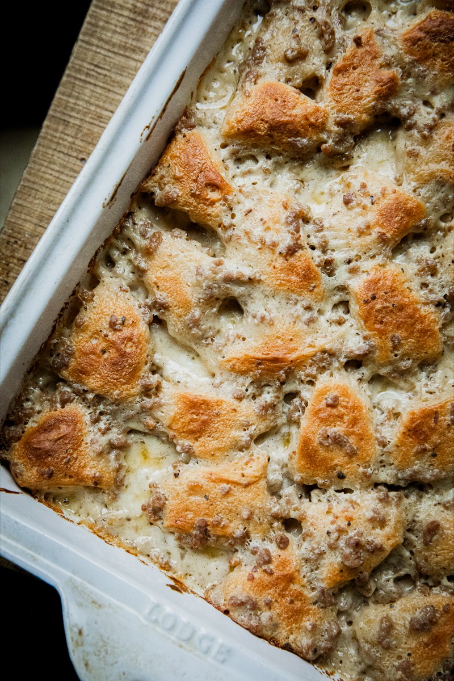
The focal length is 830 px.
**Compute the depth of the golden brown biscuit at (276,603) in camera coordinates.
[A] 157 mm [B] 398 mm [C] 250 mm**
[B]

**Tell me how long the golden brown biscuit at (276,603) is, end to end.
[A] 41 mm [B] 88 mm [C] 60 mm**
[C]

